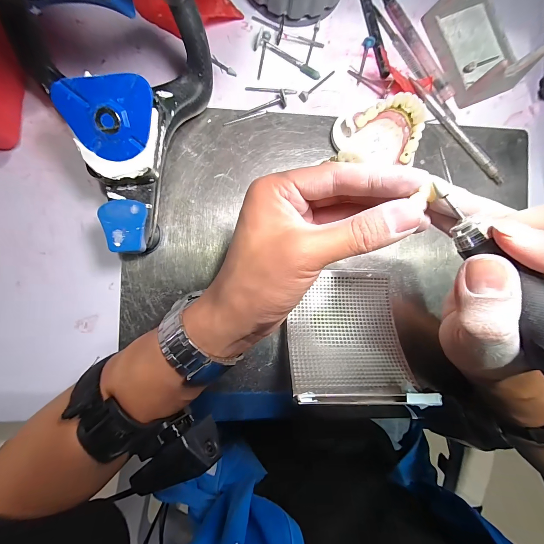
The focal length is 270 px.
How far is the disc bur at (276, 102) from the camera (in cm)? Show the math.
Edge pixels: (241, 115), (285, 107)
Physical size ~ 4.2 cm
Size in pixels = sqrt((285 - 241)**2 + (115 - 107)**2) = 45 px
Distance from the camera = focal length * physical size / size in pixels = 270 * 4.2 / 45 = 25.2 cm
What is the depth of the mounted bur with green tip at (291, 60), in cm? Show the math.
Edge pixels: (265, 44), (319, 78)
Physical size ~ 6.1 cm
Size in pixels = sqrt((319 - 265)**2 + (78 - 44)**2) = 64 px
Distance from the camera = focal length * physical size / size in pixels = 270 * 6.1 / 64 = 25.7 cm
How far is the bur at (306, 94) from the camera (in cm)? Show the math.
Edge pixels: (302, 102), (334, 70)
Physical size ~ 4.4 cm
Size in pixels = sqrt((334 - 302)**2 + (102 - 70)**2) = 45 px
Distance from the camera = focal length * physical size / size in pixels = 270 * 4.4 / 45 = 26.4 cm
